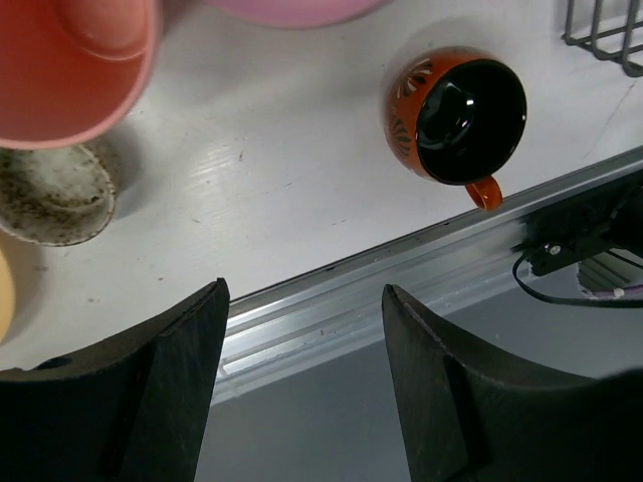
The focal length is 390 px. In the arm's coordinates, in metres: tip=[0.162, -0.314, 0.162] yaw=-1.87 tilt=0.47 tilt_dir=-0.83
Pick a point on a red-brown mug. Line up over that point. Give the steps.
Red-brown mug: at (456, 104)
Where the gripper would land: (260, 173)
Error right in the picture ≈ 0.130 m
Error up in the picture ≈ 0.047 m
Picture right, in the arm's axes = (cos(yaw), sin(yaw)) = (cos(-1.87), sin(-1.87)) = (-0.295, -0.956)
Picture up, in the arm's axes = (-sin(yaw), cos(yaw)) = (0.956, -0.295)
Move = error right × picture right + error up × picture up = 0.130 × (-0.295, -0.956) + 0.047 × (0.956, -0.295) = (0.007, -0.138) m
Goal = tip + move = (0.162, -0.314) + (0.007, -0.138) = (0.169, -0.452) m
Length of the move = √(0.007² + (-0.138)²) = 0.138 m
Lined up to begin with (within 0.02 m)? 0.138 ≥ 0.02, so no
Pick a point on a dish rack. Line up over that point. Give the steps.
Dish rack: at (588, 42)
Where the gripper would land: (260, 173)
Error right in the picture ≈ 0.230 m
Error up in the picture ≈ 0.087 m
Picture right, in the arm's axes = (cos(yaw), sin(yaw)) = (cos(-1.87), sin(-1.87)) = (-0.295, -0.956)
Picture up, in the arm's axes = (-sin(yaw), cos(yaw)) = (0.956, -0.295)
Move = error right × picture right + error up × picture up = 0.230 × (-0.295, -0.956) + 0.087 × (0.956, -0.295) = (0.015, -0.246) m
Goal = tip + move = (0.162, -0.314) + (0.015, -0.246) = (0.177, -0.560) m
Length of the move = √(0.015² + (-0.246)²) = 0.246 m
Lined up to begin with (within 0.02 m)? 0.246 ≥ 0.02, so no
